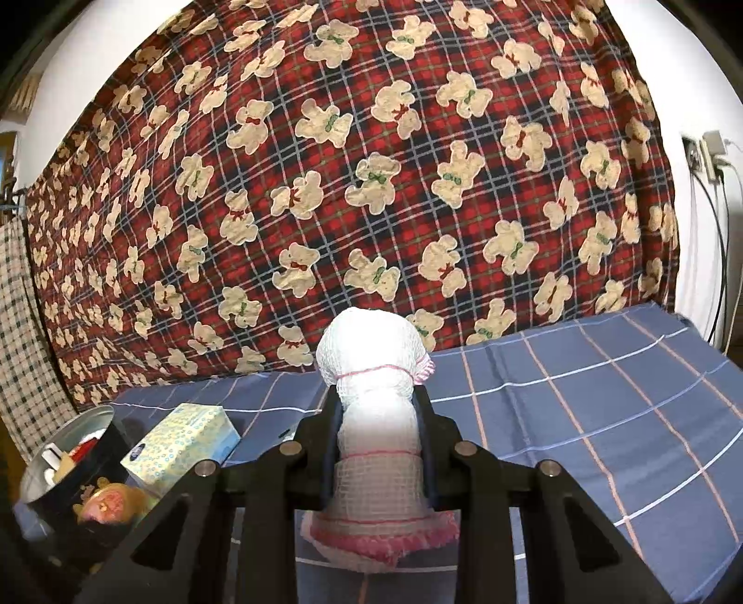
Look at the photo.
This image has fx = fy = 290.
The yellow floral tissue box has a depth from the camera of 234 millimeters.
